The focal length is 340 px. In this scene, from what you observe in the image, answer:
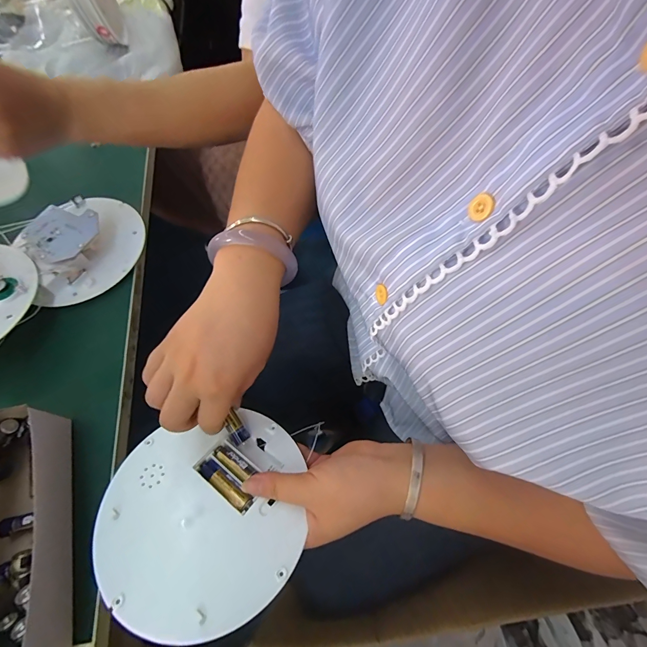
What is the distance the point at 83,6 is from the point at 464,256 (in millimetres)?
735

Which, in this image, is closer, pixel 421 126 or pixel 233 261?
pixel 421 126

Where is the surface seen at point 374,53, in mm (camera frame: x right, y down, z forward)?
(34, -180, 227)

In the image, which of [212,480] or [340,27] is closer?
[340,27]

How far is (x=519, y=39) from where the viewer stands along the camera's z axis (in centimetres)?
17.6

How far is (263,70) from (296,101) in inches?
1.19

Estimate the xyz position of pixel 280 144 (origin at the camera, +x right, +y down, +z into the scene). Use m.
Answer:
(-0.037, -0.154, 0.291)

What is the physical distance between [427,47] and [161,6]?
688mm

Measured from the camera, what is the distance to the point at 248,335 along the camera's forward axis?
25.0 cm

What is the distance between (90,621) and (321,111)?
1.341 ft

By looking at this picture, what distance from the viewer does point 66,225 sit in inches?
14.29

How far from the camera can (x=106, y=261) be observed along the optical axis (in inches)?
14.63

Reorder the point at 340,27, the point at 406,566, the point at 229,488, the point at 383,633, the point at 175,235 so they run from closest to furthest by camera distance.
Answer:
the point at 340,27 < the point at 229,488 < the point at 383,633 < the point at 406,566 < the point at 175,235

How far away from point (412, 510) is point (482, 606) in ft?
0.739

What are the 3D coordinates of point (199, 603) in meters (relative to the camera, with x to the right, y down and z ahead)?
(-0.078, 0.175, 0.216)

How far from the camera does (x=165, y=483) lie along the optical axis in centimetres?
26.4

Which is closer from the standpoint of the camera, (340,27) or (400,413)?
(340,27)

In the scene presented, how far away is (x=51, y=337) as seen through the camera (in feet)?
1.141

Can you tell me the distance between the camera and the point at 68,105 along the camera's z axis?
30.1cm

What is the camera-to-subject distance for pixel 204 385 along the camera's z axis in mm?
235

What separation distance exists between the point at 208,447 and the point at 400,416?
0.664ft

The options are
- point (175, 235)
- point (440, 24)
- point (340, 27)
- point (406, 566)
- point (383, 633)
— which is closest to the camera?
point (440, 24)

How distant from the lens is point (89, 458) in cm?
30.0
